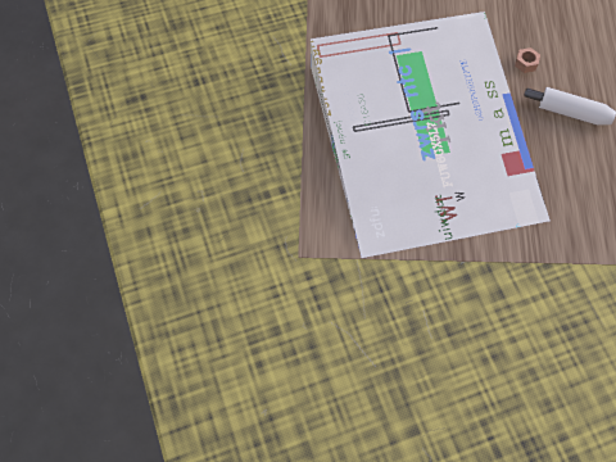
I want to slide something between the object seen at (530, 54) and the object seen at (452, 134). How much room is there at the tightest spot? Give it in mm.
16 mm
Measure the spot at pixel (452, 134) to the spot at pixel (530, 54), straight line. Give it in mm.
82 mm
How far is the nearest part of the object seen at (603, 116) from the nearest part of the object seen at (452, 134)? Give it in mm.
11 mm
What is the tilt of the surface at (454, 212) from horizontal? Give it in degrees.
10 deg
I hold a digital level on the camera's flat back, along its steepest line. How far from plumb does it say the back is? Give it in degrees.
64 deg
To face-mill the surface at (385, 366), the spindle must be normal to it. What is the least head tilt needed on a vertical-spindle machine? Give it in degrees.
0 deg
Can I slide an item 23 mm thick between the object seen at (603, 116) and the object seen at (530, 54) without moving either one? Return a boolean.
False
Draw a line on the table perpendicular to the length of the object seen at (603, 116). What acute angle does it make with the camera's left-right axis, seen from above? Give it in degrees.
69 deg
